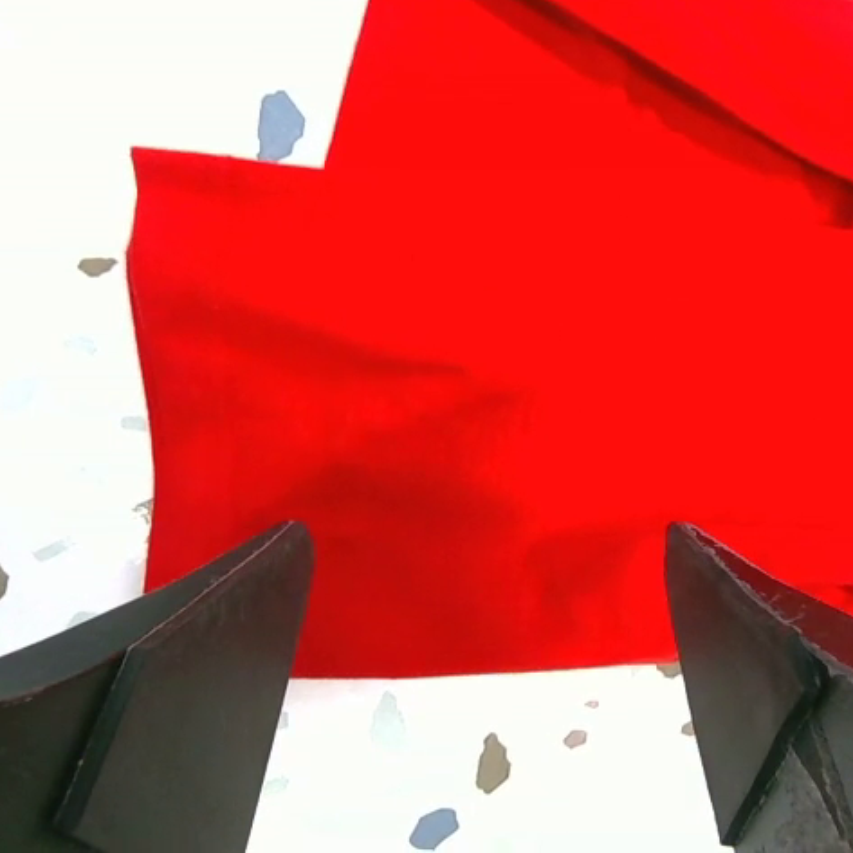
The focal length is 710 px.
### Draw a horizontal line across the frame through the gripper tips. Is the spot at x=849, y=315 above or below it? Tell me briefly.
In the frame, the spot at x=849, y=315 is above the gripper tips.

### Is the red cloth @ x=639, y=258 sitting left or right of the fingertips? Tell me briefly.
I'm going with right.

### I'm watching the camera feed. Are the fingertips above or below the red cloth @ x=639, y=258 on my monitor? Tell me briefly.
The fingertips appear below the red cloth @ x=639, y=258 in the frame.

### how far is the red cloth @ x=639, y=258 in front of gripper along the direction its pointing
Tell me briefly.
Looks like 10.6 centimeters.

